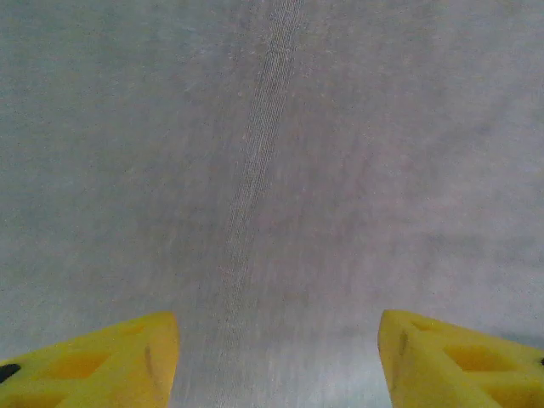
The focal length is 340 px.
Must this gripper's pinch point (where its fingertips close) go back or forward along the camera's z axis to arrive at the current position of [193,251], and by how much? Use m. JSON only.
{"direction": "forward", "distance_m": 0.047}

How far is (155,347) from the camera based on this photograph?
79mm

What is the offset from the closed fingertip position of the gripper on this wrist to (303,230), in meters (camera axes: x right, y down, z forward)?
(0.012, -0.023, 0.052)

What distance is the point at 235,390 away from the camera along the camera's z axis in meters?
0.18

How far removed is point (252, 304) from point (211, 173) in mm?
67

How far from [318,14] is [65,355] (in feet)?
0.40

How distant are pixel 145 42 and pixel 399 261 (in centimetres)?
14.0

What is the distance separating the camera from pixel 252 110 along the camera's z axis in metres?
0.12

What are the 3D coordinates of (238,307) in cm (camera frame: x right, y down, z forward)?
(-1.6, 4.8, 15.6)

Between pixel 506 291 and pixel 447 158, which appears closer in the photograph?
pixel 447 158

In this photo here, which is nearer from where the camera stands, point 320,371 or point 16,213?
point 16,213

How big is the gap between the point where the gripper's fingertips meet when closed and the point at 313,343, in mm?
91

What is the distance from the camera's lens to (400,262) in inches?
6.31

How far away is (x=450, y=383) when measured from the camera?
2.29 inches

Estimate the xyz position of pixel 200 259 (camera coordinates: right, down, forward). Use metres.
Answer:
(-0.031, 0.024, 0.143)

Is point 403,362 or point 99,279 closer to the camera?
point 403,362

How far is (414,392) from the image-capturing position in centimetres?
7.3

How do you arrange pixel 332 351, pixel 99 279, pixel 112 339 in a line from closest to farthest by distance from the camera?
1. pixel 112 339
2. pixel 99 279
3. pixel 332 351

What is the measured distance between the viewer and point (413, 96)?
0.423ft

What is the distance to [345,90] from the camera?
124 millimetres

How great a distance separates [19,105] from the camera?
109mm

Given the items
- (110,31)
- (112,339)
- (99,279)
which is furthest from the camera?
(99,279)

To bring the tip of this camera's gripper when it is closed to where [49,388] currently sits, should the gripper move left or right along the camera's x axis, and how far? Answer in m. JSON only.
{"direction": "left", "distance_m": 0.041}

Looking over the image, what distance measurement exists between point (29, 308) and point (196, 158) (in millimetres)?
97

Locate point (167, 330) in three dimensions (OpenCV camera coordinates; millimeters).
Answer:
(-27, 33, 86)

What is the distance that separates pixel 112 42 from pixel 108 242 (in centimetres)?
7.4
